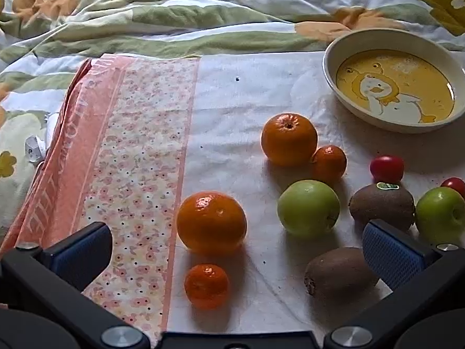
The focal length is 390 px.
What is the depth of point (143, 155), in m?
0.44
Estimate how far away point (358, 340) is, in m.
0.06
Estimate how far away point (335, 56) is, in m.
0.51
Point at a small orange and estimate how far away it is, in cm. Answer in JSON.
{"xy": [288, 138], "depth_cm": 39.1}
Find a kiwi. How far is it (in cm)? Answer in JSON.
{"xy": [383, 201], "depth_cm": 33.0}
